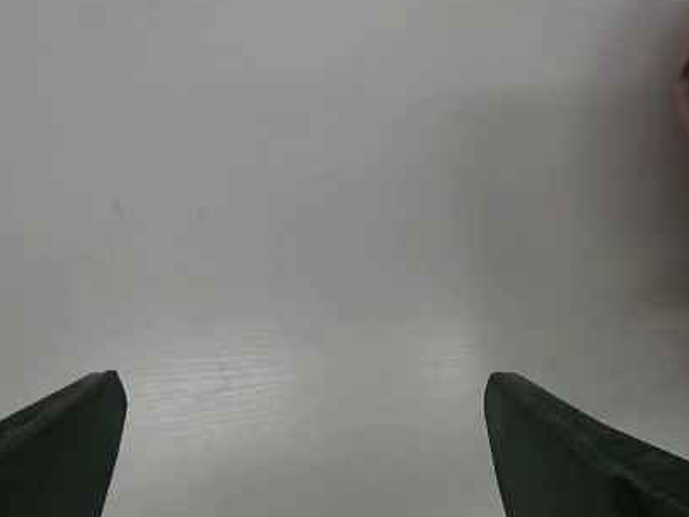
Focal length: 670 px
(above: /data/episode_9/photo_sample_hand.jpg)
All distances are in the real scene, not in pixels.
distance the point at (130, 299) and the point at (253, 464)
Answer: 13.2 cm
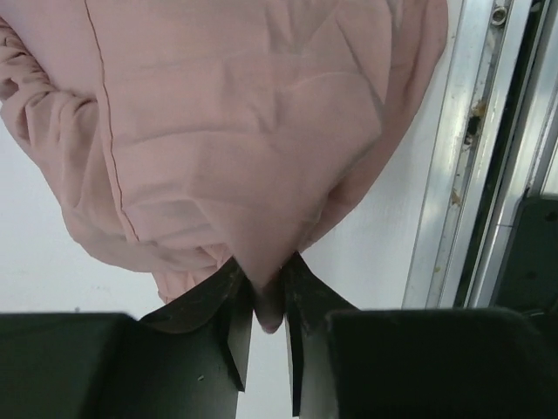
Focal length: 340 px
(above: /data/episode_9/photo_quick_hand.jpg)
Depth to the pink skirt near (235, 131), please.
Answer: 14.5 cm
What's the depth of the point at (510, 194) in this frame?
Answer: 20.9 cm
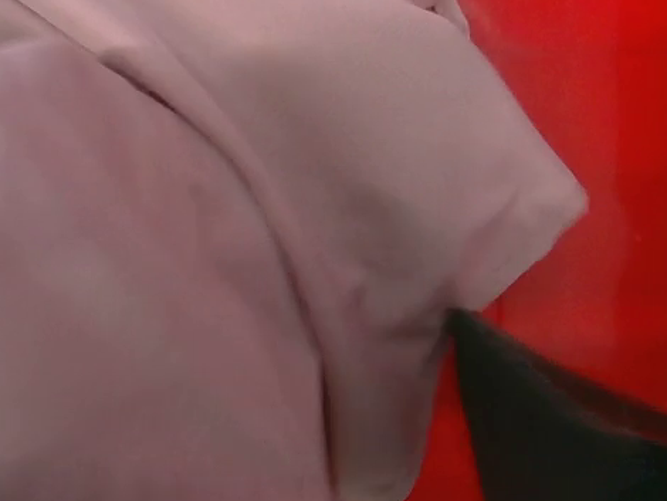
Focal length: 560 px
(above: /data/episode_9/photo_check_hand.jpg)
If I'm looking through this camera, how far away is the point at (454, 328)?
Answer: 14.4 cm
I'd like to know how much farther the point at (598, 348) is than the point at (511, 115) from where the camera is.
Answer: 4.5 cm
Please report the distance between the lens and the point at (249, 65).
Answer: 12.2 cm
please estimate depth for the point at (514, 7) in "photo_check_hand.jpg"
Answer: 18.5 cm
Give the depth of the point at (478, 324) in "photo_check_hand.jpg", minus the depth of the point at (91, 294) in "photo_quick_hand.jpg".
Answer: -22.6 cm
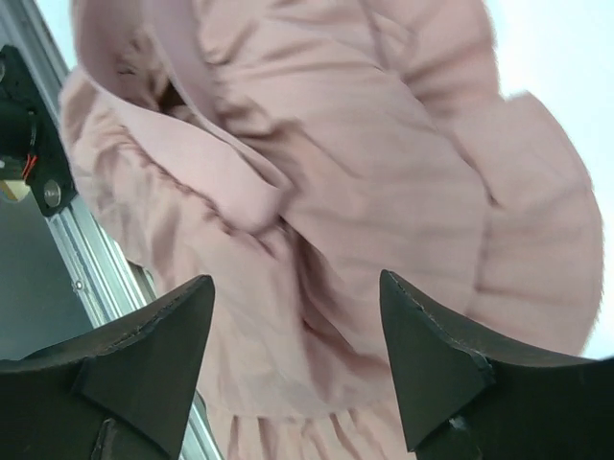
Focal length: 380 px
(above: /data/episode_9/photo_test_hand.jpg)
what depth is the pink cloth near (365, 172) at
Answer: 19.9 cm
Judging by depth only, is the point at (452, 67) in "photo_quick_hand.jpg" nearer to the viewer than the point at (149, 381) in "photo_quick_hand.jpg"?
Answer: No
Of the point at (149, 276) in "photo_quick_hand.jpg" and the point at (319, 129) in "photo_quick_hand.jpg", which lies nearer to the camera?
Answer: The point at (319, 129) in "photo_quick_hand.jpg"
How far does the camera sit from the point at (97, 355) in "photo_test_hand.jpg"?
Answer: 7.3 cm
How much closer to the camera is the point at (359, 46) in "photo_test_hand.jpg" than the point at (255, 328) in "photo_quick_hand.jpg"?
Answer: 8.8 cm
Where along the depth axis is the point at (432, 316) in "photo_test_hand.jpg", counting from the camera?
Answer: 9.7 cm
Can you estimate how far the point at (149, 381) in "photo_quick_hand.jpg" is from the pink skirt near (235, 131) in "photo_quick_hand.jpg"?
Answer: 11.8 cm
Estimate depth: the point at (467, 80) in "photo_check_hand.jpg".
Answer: 13.7 cm
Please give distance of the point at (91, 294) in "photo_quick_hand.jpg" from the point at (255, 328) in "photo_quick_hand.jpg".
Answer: 18.6 cm
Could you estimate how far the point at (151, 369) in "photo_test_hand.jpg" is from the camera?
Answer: 9.0 cm
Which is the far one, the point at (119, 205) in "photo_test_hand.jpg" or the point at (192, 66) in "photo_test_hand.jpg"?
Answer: The point at (119, 205) in "photo_test_hand.jpg"
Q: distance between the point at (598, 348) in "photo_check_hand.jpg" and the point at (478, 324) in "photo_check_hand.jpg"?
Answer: 7.9 cm
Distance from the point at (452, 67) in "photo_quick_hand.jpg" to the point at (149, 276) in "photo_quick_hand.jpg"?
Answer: 29.6 cm
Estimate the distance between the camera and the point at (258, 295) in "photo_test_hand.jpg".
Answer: 21.5 cm
